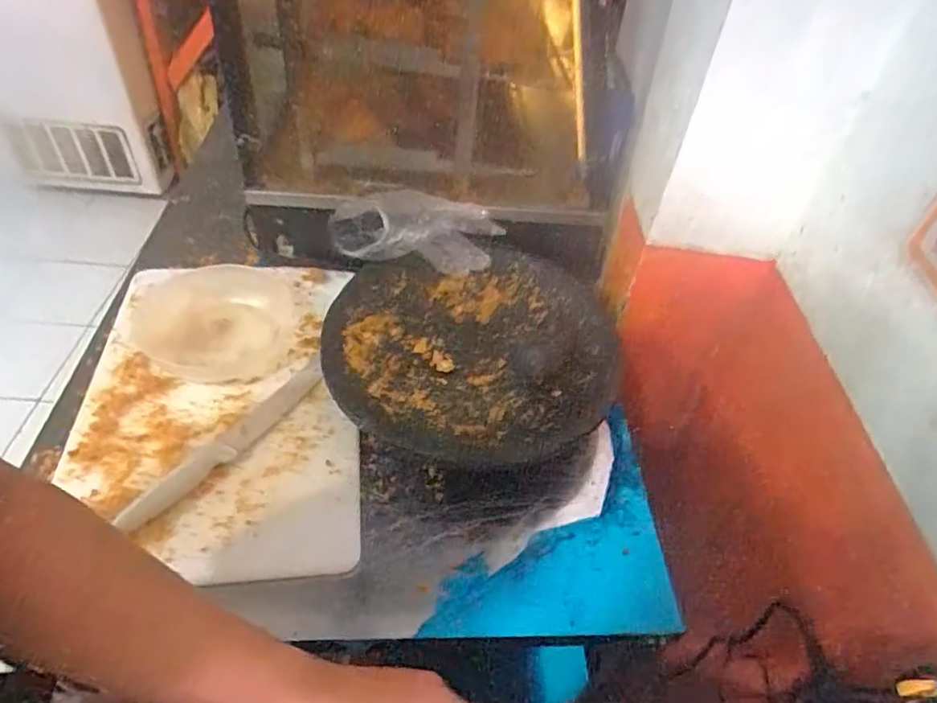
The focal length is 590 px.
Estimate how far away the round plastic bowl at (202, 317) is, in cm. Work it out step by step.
Opposite edges: (128, 324), (296, 323)
True size ≈ 20.3 cm
Size in pixels = √((296 − 128)² + (324 − 323)²) = 168 px
Distance from the camera = focal length × true size ÷ size in pixels = 590 × 20.3 ÷ 168 = 71.3 cm
